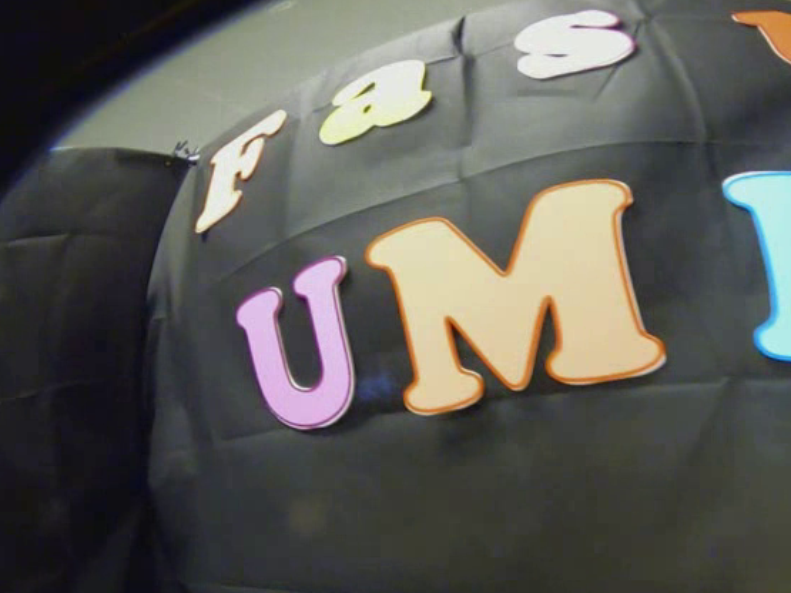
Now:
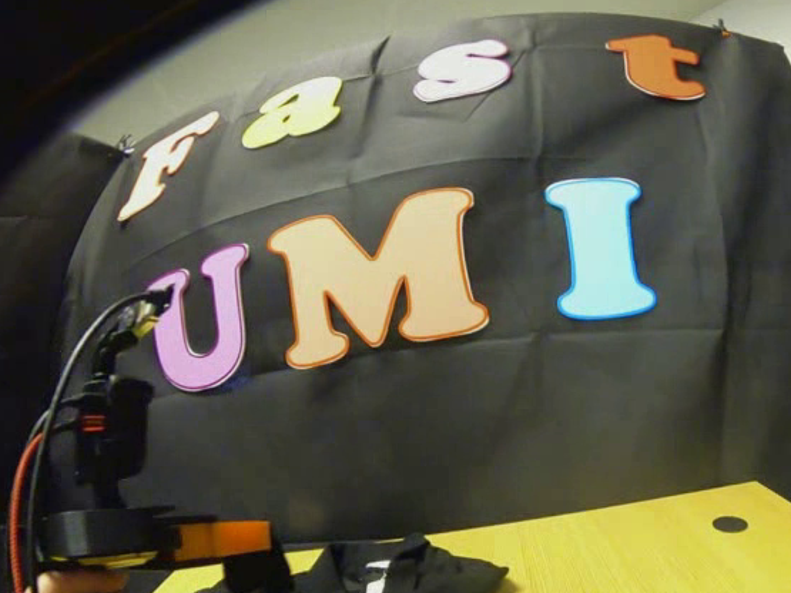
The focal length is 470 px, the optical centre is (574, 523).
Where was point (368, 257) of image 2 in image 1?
[499, 271]
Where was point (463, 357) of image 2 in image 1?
[631, 406]
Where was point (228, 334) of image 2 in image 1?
[334, 365]
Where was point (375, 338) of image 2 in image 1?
[517, 379]
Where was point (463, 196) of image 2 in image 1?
[617, 189]
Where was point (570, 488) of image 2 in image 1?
[765, 577]
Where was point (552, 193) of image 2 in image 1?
[732, 188]
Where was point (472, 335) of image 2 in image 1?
[643, 378]
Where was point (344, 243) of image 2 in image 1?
[465, 253]
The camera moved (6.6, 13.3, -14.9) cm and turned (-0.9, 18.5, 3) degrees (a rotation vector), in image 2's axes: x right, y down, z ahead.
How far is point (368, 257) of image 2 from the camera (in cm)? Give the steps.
In image 1: (499, 271)
Lens distortion: too large to triangulate
Depth by eye ≈ 59.7 cm
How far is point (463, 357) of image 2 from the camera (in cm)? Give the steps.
In image 1: (631, 406)
Lens distortion: too large to triangulate
Depth by eye ≈ 69.8 cm
